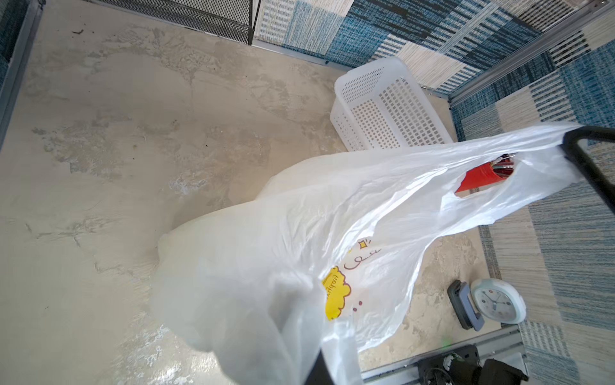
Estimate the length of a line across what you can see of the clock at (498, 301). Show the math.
Real size ≈ 11.5 cm
Edge pixels: (498, 279), (498, 321)
Size in pixels = 321 − 279 = 42 px
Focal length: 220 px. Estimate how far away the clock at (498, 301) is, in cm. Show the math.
Depth = focal length × real size ÷ size in pixels = 220 × 11.5 ÷ 42 = 60.2 cm
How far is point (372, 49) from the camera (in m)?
0.630
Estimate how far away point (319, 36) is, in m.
0.580
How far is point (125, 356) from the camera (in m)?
0.324
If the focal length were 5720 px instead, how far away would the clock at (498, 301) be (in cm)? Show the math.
Depth = focal length × real size ÷ size in pixels = 5720 × 11.5 ÷ 42 = 1566.2 cm
